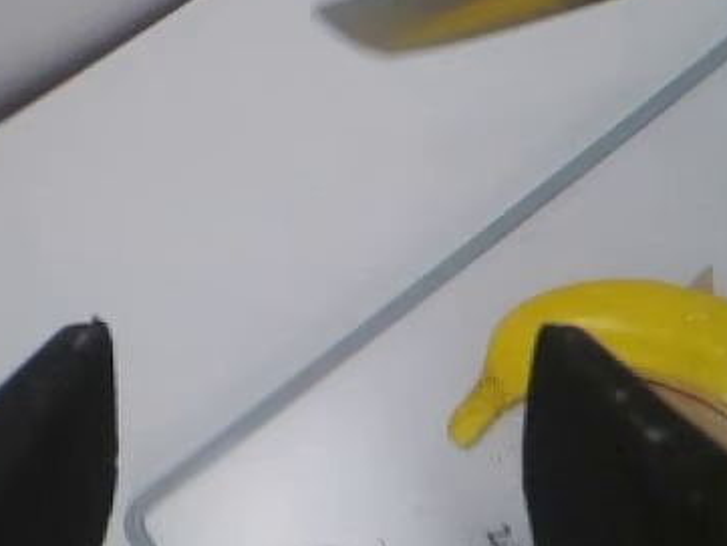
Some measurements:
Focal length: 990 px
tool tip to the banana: 25.8 cm
